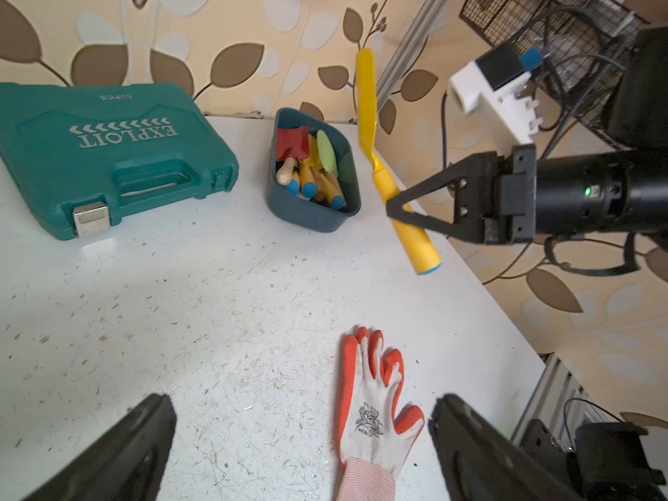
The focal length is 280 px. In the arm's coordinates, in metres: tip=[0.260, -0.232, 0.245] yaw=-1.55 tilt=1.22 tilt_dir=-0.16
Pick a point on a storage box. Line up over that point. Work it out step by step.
Storage box: pixel (307, 216)
Going straight down, the gripper lands at: (194, 469)
Gap right in the image ≈ 0.098 m
Gap up in the image ≈ 0.312 m
Image right, in the arm's axes = (cos(yaw), sin(yaw)) = (cos(-1.55), sin(-1.55)) = (0.021, -1.000)
Image up, in the arm's axes = (-sin(yaw), cos(yaw)) = (1.000, 0.021)
Move = gap right × image right + gap up × image up = 0.098 × (0.021, -1.000) + 0.312 × (1.000, 0.021) = (0.314, -0.091) m
New position = tip + move = (0.260, -0.232) + (0.314, -0.091) = (0.574, -0.323) m
Length of the move = √(0.314² + (-0.091)²) = 0.327 m
Lined up already (within 0.02 m)? 0.327 ≥ 0.02, so no
